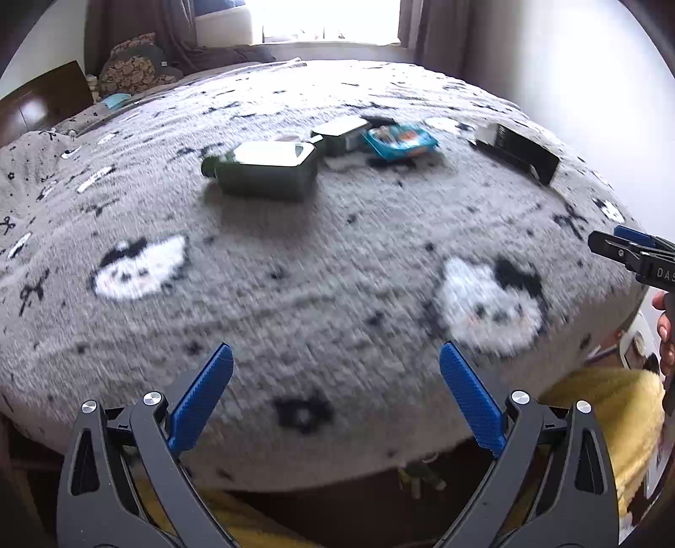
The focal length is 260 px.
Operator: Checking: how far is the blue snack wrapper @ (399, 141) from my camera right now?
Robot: 25.3 centimetres
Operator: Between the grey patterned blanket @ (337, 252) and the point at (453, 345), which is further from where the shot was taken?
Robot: the grey patterned blanket @ (337, 252)
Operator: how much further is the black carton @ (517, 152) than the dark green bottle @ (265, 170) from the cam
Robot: 8.4 centimetres
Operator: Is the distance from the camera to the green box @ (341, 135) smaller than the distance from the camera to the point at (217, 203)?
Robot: nope
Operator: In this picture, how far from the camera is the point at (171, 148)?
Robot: 29.8 centimetres
